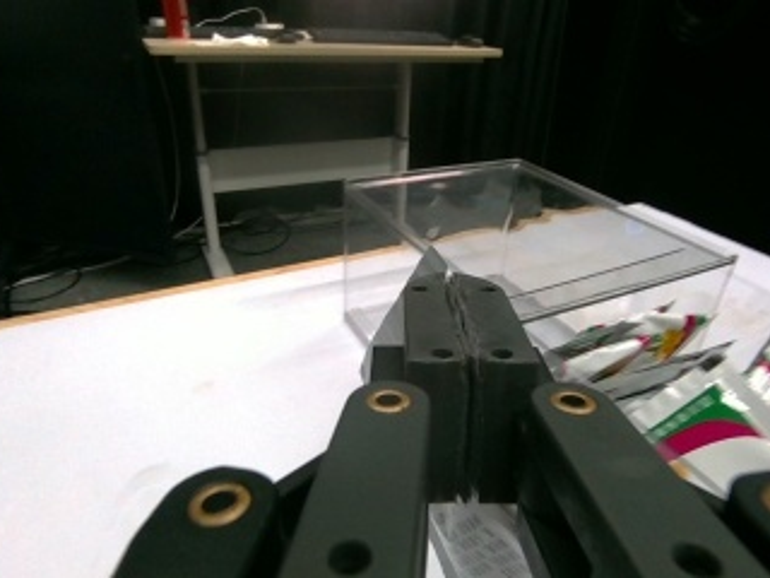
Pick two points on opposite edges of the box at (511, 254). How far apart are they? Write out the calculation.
True size ≈ 23.0 cm
Endpoints: (345, 254), (720, 254)
Size in pixels = 720 − 345 = 375 px
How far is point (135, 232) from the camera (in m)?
1.545
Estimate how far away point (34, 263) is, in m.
1.704
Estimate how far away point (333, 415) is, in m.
0.320
